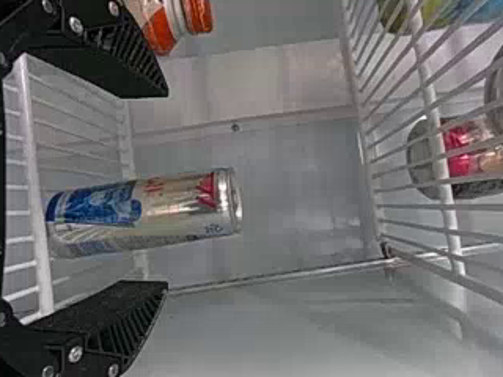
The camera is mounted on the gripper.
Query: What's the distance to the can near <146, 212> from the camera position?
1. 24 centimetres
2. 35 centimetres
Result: 1
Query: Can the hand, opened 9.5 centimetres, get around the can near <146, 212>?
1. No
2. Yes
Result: 2
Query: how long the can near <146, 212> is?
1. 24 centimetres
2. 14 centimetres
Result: 2
